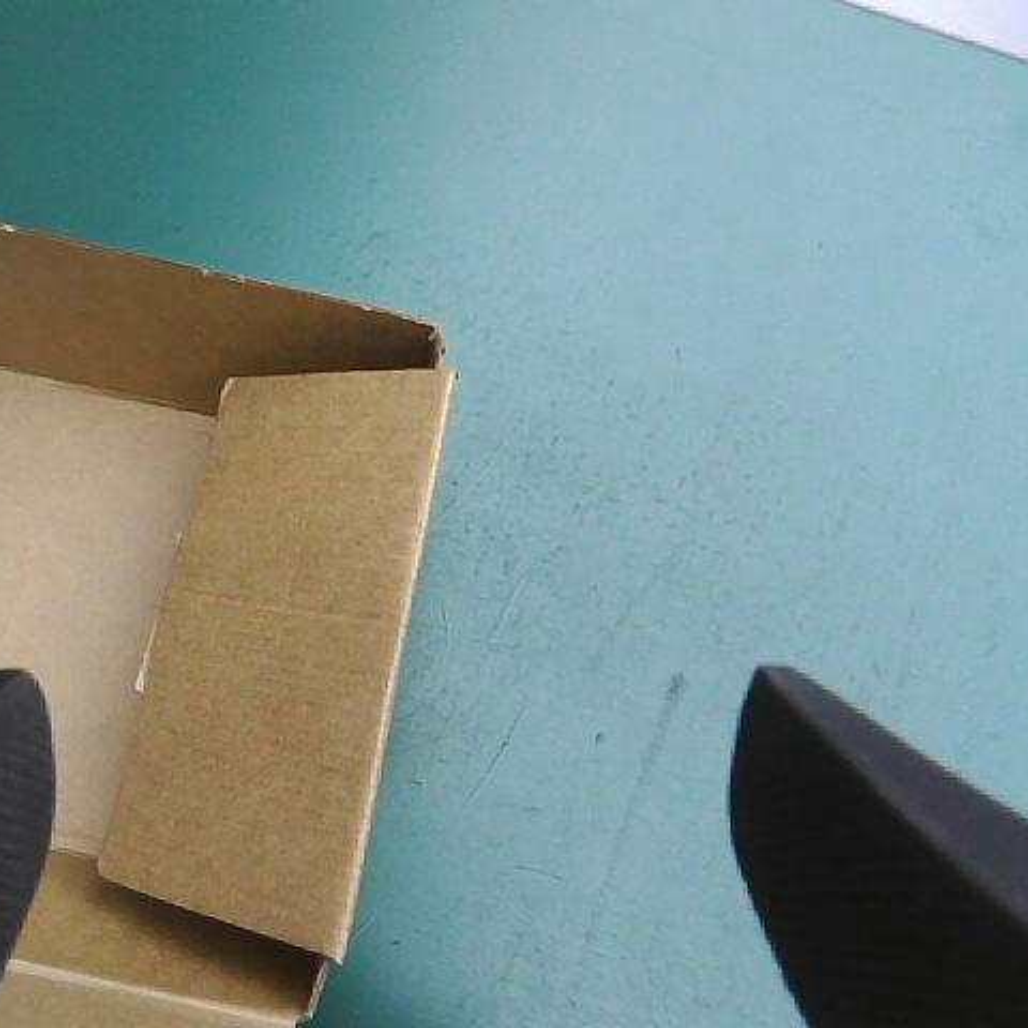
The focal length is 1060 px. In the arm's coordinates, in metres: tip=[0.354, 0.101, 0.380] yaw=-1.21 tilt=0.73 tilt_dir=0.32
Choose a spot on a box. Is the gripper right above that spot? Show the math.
Box: at (135, 480)
Where the gripper would land: (353, 809)
Offset right in the image ≈ -0.087 m
Offset up in the image ≈ 0.131 m
Image right, in the arm's axes = (cos(yaw), sin(yaw)) = (cos(-1.21), sin(-1.21)) = (0.353, -0.936)
Image up, in the arm's axes = (-sin(yaw), cos(yaw)) = (0.936, 0.353)
Move = offset right × image right + offset up × image up = -0.087 × (0.353, -0.936) + 0.131 × (0.936, 0.353) = (0.092, 0.128) m
Goal = tip + move = (0.354, 0.101) + (0.092, 0.128) = (0.446, 0.229) m
Length of the move = √(0.092² + 0.128²) = 0.158 m
Lined up (within 0.02 m)? 0.158 ≥ 0.02, so no
